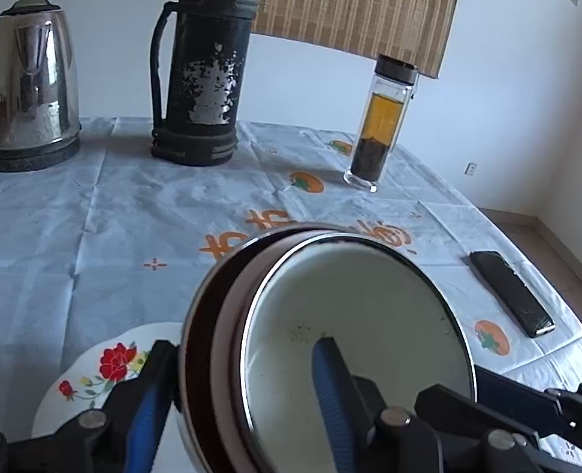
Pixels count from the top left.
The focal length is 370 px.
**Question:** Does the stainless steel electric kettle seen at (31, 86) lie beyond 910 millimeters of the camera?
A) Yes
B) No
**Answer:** B

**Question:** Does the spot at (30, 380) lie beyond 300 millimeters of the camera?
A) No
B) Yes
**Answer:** A

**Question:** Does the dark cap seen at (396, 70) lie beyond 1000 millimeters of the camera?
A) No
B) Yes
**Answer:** A

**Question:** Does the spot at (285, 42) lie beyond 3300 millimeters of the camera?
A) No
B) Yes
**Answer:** A

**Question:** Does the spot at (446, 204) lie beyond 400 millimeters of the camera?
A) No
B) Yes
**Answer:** B

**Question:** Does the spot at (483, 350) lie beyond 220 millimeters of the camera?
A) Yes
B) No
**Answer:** A

